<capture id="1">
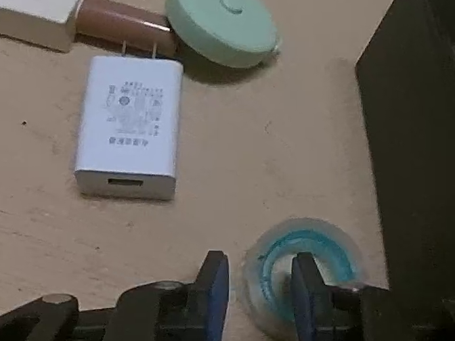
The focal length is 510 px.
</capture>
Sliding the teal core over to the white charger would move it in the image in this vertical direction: up.
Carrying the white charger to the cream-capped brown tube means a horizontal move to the left in the frame.
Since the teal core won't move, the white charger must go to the right in the image to meet it.
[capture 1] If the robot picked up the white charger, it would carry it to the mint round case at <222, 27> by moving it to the right in the frame.
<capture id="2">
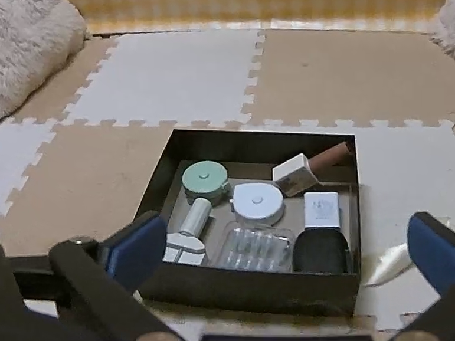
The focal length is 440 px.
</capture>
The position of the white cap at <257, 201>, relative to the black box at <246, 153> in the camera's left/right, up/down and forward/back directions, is 1.3 cm to the right, 4.7 cm down and 3.4 cm back.
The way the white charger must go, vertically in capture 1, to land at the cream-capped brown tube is up.
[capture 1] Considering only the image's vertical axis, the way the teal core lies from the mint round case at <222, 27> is down.
